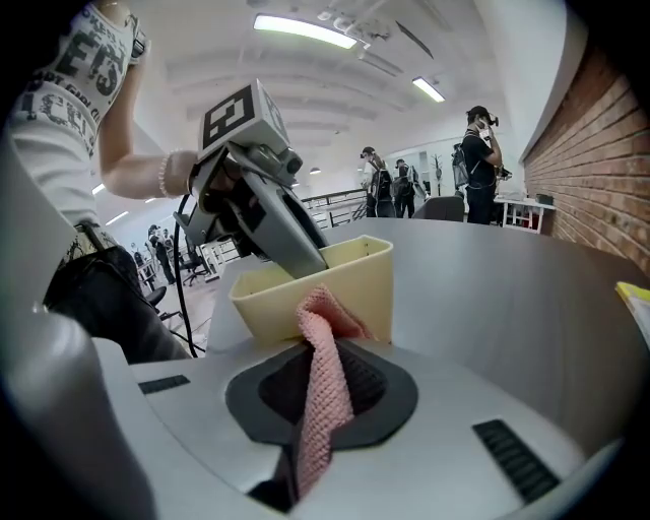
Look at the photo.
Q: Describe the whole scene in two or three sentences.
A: A pale yellow container sits in the middle of the view by a grey table, with a pink textured cloth hanging in front of it. On the left, a person in a white top holds a grey device with a marker cube on it, its tip reaching into the container. Several people stand in the background of a bright room with a brick wall on the right.
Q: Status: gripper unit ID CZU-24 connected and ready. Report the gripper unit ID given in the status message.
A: CZU-24
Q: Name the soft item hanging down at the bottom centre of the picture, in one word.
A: Cloth
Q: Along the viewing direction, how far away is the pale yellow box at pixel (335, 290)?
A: 4 inches
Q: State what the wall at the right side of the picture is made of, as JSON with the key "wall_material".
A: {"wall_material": "brick"}
